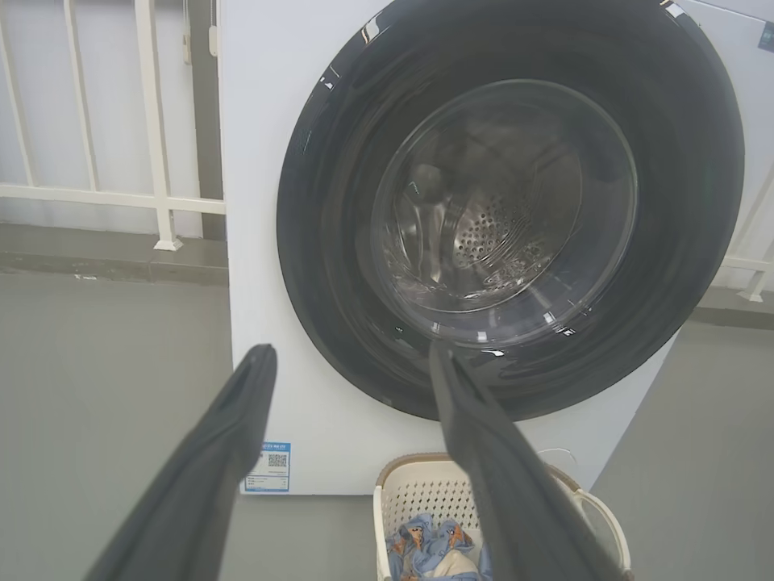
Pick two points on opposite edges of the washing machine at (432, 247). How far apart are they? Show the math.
Real size ≈ 51.5 cm
Opposite edges: (229, 247), (726, 247)
Size in pixels = 726 - 229 = 497 px
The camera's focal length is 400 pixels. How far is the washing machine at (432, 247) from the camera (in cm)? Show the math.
Depth = focal length * real size / size in pixels = 400 * 51.5 / 497 = 41.4 cm
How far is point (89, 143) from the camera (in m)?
0.99
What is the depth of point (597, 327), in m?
0.46
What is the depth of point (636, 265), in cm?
43.0
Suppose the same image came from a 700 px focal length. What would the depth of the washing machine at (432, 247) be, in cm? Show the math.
Depth = focal length * real size / size in pixels = 700 * 51.5 / 497 = 72.5 cm
